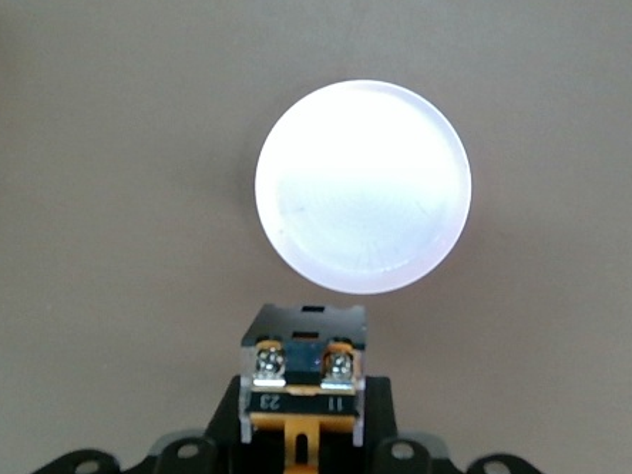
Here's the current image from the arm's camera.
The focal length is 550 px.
Q: Depth-wise, which is further back, pixel (353, 56) or pixel (369, 441)?
A: pixel (353, 56)
Q: Pixel (483, 357) vs pixel (329, 313): how much deeper into the scene is the first? Give it in m.
A: 0.368m
